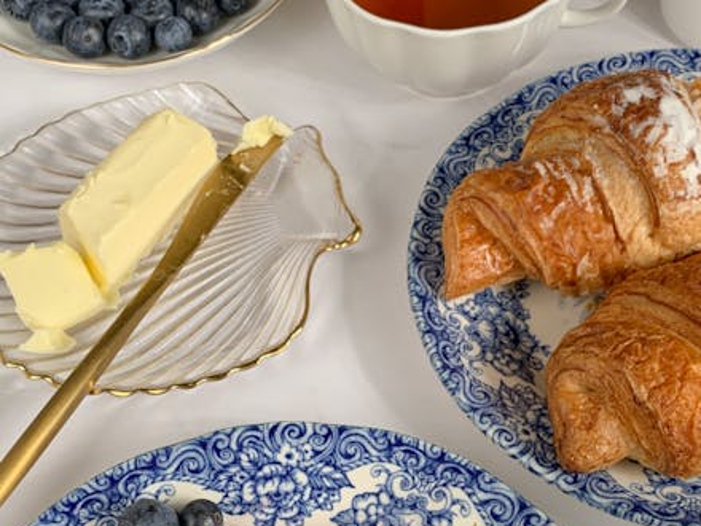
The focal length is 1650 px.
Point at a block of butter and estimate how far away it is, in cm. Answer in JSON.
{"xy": [136, 195], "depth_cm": 50.4}
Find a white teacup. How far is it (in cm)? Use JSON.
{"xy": [470, 42], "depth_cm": 51.5}
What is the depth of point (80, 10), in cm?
56.4
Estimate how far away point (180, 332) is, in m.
0.498
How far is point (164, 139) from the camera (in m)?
0.515
